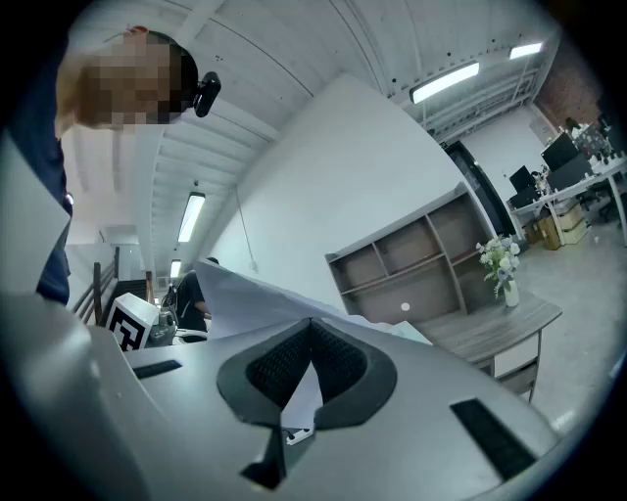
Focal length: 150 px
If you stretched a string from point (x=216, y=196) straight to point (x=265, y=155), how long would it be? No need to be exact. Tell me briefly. Straight line: 1.1 metres.
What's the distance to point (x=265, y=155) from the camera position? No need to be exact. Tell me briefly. It's 1.6 metres away.
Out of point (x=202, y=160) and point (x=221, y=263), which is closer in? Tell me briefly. The nearer one is point (x=202, y=160).
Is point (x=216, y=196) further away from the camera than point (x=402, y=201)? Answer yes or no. Yes
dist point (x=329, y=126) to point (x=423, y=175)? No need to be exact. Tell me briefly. My estimate is 0.9 metres.
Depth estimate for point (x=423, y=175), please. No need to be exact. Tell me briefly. Estimated at 0.7 metres.
